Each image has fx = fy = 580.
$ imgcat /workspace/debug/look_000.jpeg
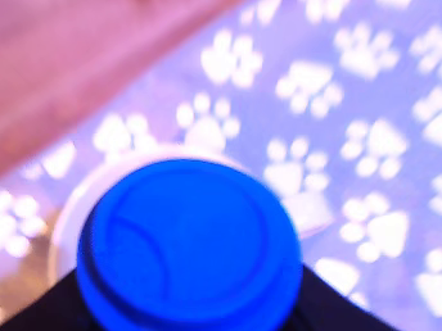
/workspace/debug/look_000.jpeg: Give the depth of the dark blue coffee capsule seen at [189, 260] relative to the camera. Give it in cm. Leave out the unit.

8.6

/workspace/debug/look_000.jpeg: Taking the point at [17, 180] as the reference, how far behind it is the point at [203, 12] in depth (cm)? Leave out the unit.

4.8

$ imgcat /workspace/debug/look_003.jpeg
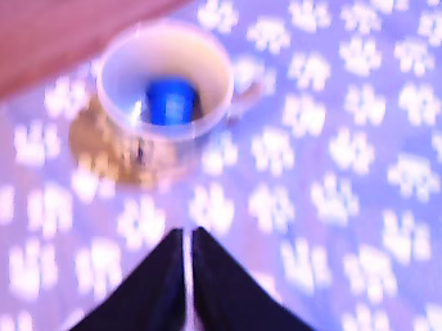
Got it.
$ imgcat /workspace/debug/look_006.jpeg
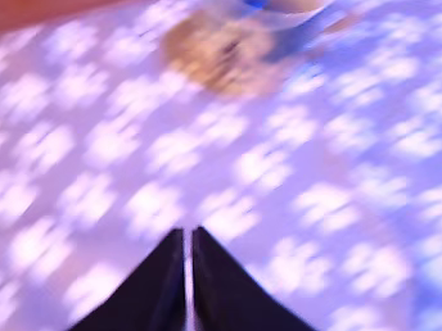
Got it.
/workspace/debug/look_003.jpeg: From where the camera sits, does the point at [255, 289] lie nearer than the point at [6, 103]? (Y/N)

Y

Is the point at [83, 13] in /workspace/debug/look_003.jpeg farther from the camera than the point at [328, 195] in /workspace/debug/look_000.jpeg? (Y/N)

Y

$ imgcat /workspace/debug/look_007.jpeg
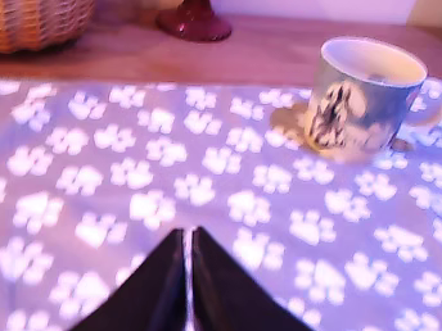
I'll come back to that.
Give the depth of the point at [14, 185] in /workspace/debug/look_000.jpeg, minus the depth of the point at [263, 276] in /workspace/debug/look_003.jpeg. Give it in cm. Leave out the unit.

-8.4

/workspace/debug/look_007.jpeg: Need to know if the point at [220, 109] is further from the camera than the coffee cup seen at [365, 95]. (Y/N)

Y

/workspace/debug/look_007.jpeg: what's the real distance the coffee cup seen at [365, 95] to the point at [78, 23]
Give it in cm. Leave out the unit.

28.4

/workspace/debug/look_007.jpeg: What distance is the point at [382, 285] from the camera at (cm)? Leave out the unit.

38.0

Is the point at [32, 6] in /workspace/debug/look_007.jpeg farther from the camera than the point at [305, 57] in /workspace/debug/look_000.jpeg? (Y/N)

Y

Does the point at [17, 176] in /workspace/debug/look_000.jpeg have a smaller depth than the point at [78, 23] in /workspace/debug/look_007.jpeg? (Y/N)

Y

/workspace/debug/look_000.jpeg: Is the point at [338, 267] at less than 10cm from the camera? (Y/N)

N

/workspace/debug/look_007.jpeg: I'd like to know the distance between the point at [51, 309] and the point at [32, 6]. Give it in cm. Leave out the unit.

30.3

